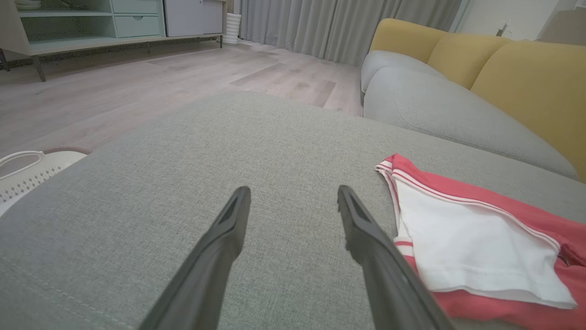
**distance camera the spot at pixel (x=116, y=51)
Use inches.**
72.7 inches.

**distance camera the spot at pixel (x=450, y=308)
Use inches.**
6.0 inches.

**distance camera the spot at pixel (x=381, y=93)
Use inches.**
40.1 inches.

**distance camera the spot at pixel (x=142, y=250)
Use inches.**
6.6 inches.

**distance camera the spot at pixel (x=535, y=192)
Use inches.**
12.0 inches.

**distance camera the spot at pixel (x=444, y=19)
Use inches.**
109.7 inches.

